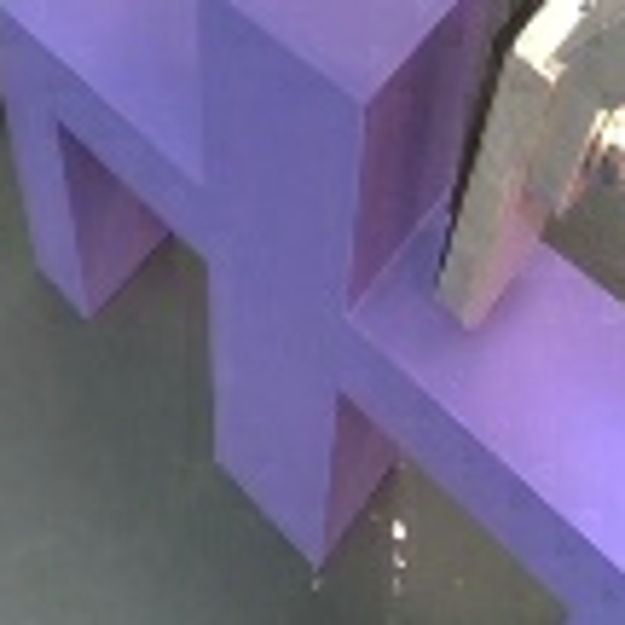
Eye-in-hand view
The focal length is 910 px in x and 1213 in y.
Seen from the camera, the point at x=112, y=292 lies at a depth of 22.2 centimeters.
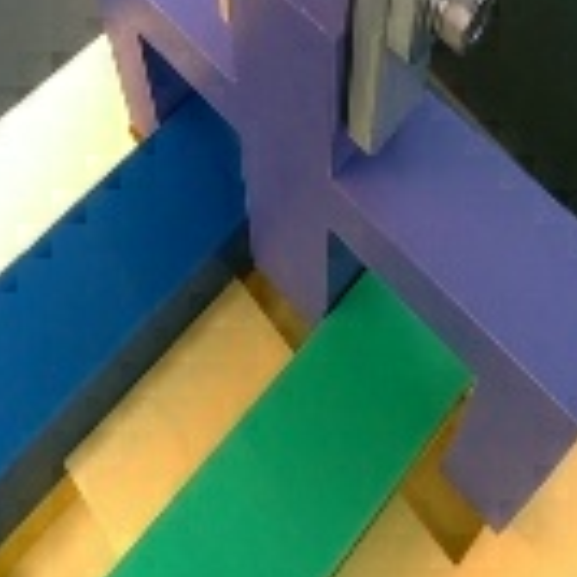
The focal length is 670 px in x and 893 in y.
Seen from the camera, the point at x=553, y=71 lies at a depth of 27.8 centimeters.
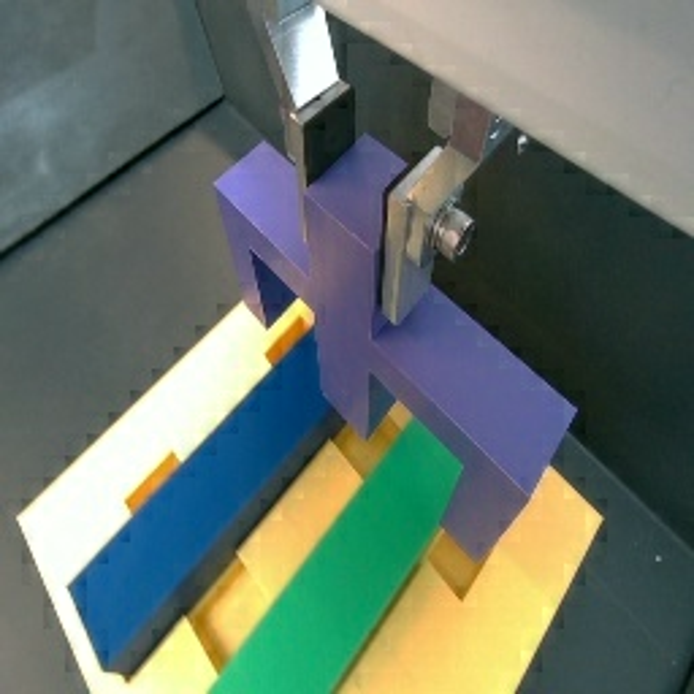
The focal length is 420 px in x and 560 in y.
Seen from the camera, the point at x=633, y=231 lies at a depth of 22.4 centimeters.
